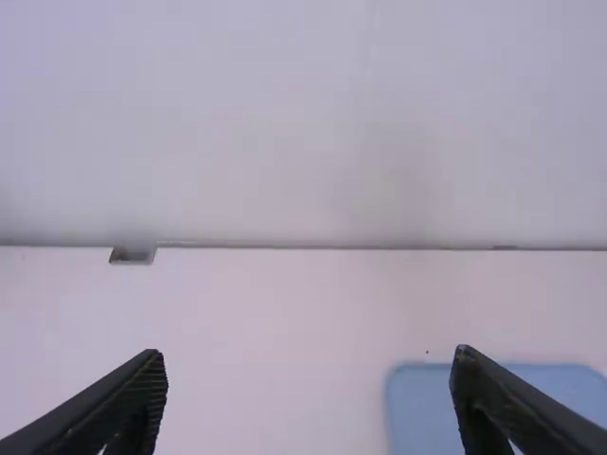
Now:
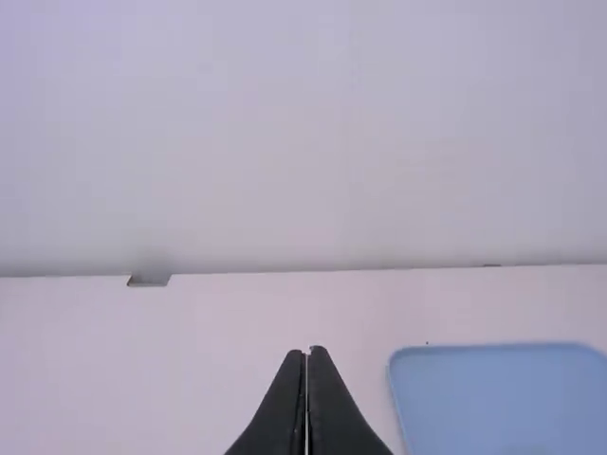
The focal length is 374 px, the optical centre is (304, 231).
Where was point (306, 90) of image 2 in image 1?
[313, 57]
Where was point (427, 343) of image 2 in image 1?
[426, 352]
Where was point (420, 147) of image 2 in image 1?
[451, 130]
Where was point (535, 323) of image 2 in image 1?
[542, 331]
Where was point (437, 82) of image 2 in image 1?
[489, 54]
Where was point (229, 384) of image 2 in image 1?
[221, 396]
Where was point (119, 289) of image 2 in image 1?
[101, 266]
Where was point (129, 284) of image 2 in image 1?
[111, 261]
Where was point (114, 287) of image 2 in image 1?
[95, 264]
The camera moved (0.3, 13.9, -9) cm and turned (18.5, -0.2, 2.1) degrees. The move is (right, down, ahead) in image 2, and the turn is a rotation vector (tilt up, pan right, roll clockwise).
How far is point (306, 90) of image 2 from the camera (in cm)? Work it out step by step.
Match in image 1: (313, 57)
Lens distortion: small
Without the rotation = (313, 57) rotated by (-18.5, 0.2, -2.1) degrees = (310, 188)
Parallax in y = 188 - 90 = 98 px
Pixels from centre = 188 - 231 = -43 px
Depth = (focal length · move down - pixels from centre · move ahead) / parallax = (374 · 13.9 - (-43) · (-9)) / 98 = (5198.6 - 387) / 98 = 4811.6 / 98 = 49.1 cm
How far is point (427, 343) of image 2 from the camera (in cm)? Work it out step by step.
Match in image 1: (426, 352)
Lens distortion: small
Without the rotation = (426, 352) rotated by (-18.5, 0.2, -2.1) degrees = (457, 501)
Parallax in y = 501 - 343 = 158 px
Pixels from centre = 501 - 231 = 270 px
Depth = (focal length · move down - pixels from centre · move ahead) / parallax = (374 · 13.9 - 270 · (-9)) / 158 = (5198.6 - (-2430)) / 158 = 7628.6 / 158 = 48.3 cm
